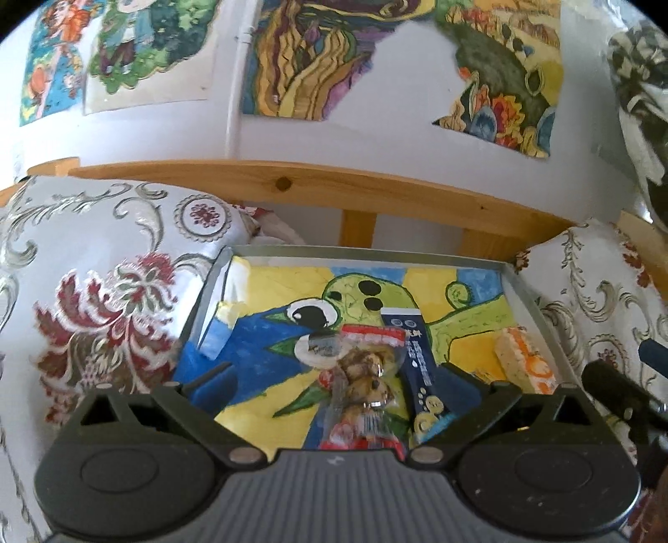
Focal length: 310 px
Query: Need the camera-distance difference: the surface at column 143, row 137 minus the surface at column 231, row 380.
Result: 26.4 centimeters.
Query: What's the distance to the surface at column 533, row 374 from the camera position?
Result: 23.3 centimeters.
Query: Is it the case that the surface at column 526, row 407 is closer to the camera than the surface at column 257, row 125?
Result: Yes.
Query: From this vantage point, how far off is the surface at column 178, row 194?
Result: 30.7 centimeters.
